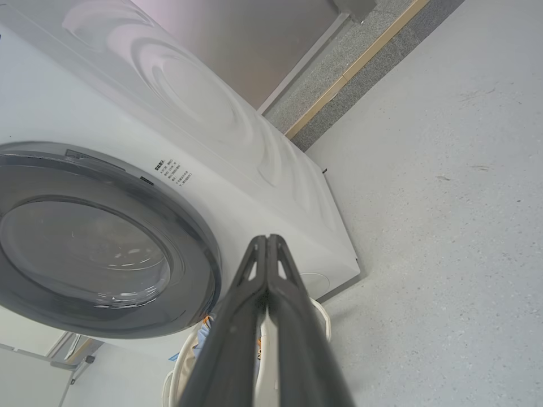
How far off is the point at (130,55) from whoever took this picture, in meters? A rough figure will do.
around 0.46 meters
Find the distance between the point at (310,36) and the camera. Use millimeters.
around 1229 millimeters
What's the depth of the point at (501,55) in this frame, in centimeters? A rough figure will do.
around 66 centimeters
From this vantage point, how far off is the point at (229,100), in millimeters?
around 685 millimeters
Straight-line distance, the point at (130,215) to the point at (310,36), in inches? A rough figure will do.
around 46 inches
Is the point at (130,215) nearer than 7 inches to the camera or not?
no
